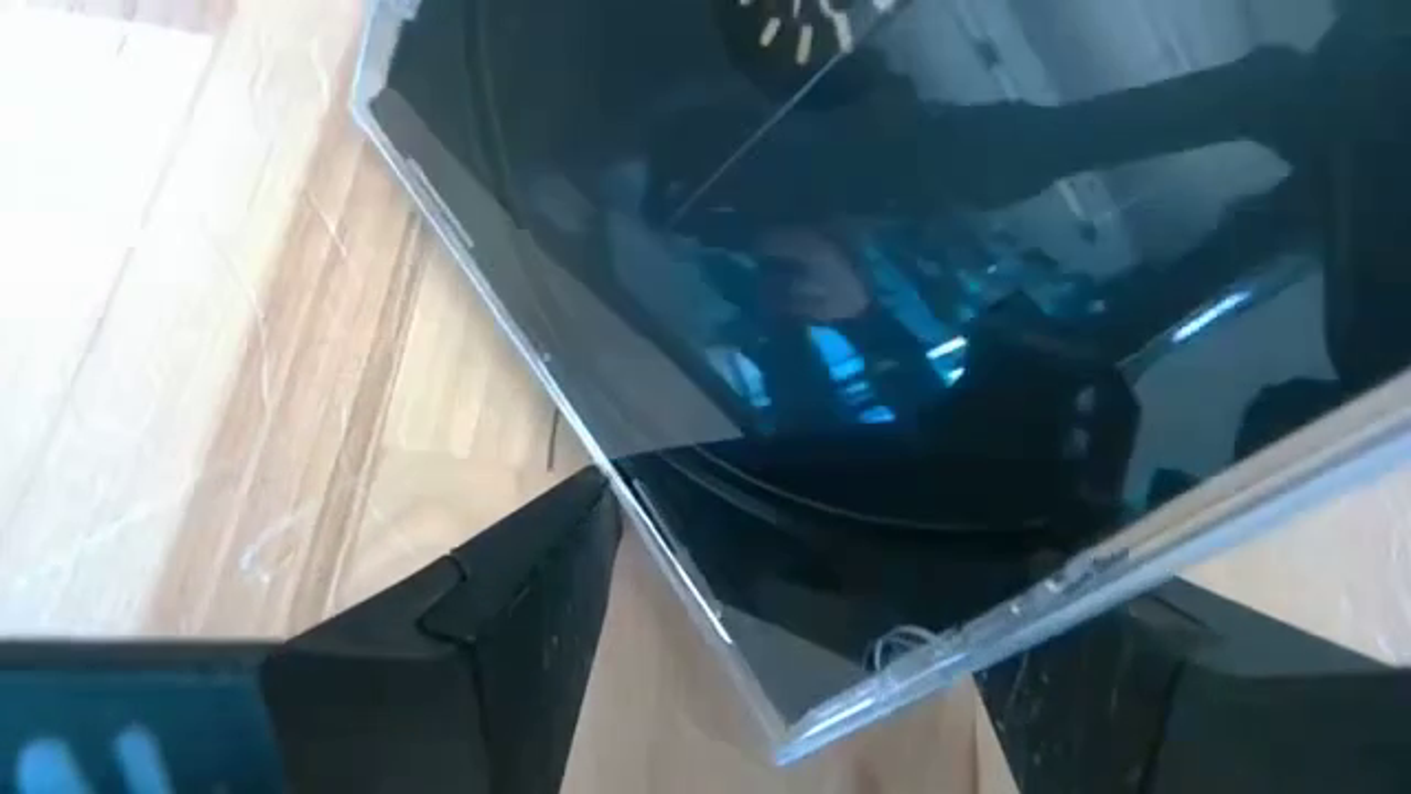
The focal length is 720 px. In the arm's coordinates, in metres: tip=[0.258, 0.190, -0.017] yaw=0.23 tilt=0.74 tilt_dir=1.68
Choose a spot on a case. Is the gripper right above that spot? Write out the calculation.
Case: at (885, 331)
Spot straight below the gripper: (772, 520)
Error right in the image: about 0.008 m
Error up in the image: about 0.016 m
Image right, in the arm's axes = (cos(yaw), sin(yaw)) = (cos(0.23), sin(0.23)) = (0.974, 0.228)
Image up, in the arm's axes = (-sin(yaw), cos(yaw)) = (-0.228, 0.974)
Move = error right * image right + error up * image up = 0.008 * (0.974, 0.228) + 0.016 * (-0.228, 0.974) = (0.004, 0.017) m
Target = tip + move = (0.258, 0.190) + (0.004, 0.017) = (0.262, 0.207) m
Distance to move = sqrt(0.004^2 + 0.017^2) = 0.017 m
Lined up (within 0.02 m)? 0.017 < 0.02, so yes
